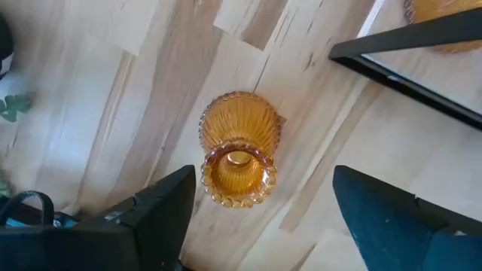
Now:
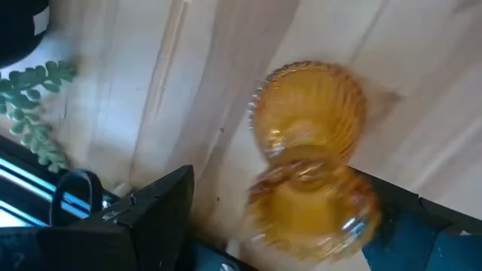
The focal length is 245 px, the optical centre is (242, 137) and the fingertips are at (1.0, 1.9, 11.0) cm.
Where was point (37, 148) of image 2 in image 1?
out of view
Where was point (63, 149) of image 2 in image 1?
[7, 177]
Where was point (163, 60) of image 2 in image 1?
[114, 95]
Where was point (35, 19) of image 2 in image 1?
[3, 62]
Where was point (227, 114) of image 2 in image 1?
[167, 137]
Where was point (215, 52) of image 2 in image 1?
[156, 90]
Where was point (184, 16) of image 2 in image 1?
[133, 64]
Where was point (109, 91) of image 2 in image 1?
[63, 121]
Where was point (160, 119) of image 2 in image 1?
[109, 143]
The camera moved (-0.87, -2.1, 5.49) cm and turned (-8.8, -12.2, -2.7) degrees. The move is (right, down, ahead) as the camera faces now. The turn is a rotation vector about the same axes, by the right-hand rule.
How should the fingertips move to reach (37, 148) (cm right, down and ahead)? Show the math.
Same point in image 1: out of view, so can't triangulate
Depth by eye ≈ 19.8 cm
Right of the camera ≈ -16.9 cm
Down from the camera ≈ 0.9 cm
From the fingertips = (right, down, depth) - fingertips = (-16.9, 0.9, 19.8) - (1.0, 1.9, 11.0) = (-17.9, -1.0, 8.8) cm
Between the fingers? no
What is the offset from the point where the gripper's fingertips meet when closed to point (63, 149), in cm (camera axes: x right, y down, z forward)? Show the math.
Same point in image 1: (7, 177)
Lens distortion: small
Without the rotation = (7, 177) rotated by (8.8, 12.2, 2.7) degrees = (92, 128)
Parallax in x = 92 - 63 = 29 px
Pixels from centre = 92 - 242 = -150 px
Depth = (focal length * move right - pixels from centre * move ahead) / parallax = (245 * (-0.87) - (-150) * 5.49) / 29 = (-213.15 - (-823.5)) / 29 = 610.35 / 29 = 21.0 cm
Right of the camera ≈ -15.6 cm
Down from the camera ≈ 1.0 cm
From the fingertips = (right, down, depth) - fingertips = (-15.6, 1.0, 21.0) - (1.0, 1.9, 11.0) = (-16.6, -0.9, 10.0) cm
Between the fingers? no
